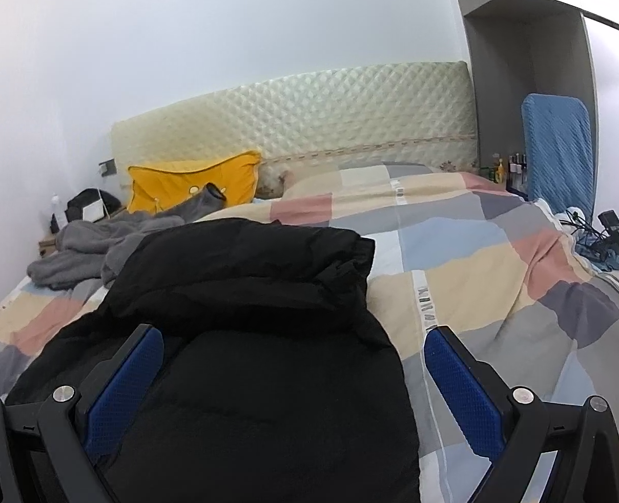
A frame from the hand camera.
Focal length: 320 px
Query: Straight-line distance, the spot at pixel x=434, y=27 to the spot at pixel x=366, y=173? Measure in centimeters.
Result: about 83.3 cm
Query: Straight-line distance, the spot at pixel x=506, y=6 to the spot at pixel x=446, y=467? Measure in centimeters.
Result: about 142.9 cm
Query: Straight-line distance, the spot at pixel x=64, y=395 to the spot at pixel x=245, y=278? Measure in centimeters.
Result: about 35.7 cm
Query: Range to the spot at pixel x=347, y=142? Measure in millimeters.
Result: about 1253 mm
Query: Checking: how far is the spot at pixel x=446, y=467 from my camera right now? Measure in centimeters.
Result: about 23.3 cm
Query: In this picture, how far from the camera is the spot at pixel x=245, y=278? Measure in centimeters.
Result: about 41.6 cm
